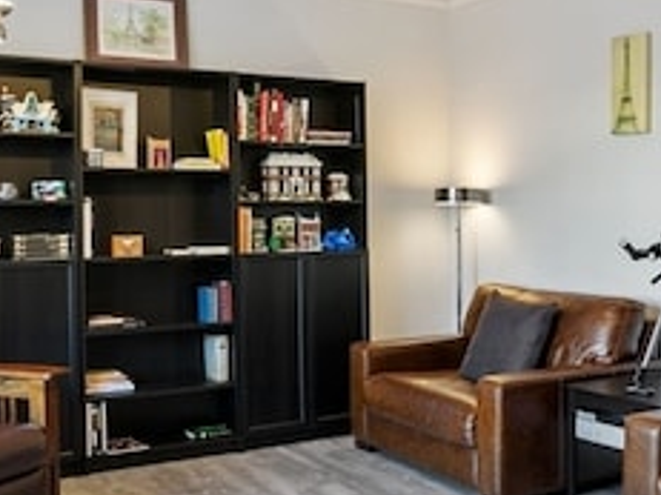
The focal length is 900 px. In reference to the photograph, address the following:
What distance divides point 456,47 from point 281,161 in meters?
1.51

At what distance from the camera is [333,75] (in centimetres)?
542

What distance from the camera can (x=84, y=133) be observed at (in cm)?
468

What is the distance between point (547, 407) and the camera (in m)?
3.91

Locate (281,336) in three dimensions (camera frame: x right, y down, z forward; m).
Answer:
(-0.26, 0.48, 4.99)

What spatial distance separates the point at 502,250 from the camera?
543cm

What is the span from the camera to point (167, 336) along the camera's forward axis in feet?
16.6

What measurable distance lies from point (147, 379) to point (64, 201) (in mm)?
1107

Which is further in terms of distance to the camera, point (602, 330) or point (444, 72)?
point (444, 72)

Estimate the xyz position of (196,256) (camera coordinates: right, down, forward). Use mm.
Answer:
(-700, 35, 4817)

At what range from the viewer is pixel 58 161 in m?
4.64

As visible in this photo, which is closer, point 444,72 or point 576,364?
point 576,364

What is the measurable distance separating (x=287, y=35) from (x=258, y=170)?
0.83 meters

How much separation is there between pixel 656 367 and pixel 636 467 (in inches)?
43.8

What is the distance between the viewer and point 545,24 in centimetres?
499

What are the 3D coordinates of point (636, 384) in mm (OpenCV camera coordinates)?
(1295, 573, 3750)

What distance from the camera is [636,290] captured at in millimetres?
4461

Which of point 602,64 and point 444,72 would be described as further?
point 444,72

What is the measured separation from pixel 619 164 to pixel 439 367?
1.45m

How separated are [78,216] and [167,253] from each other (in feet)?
1.77

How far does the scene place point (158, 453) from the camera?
472cm
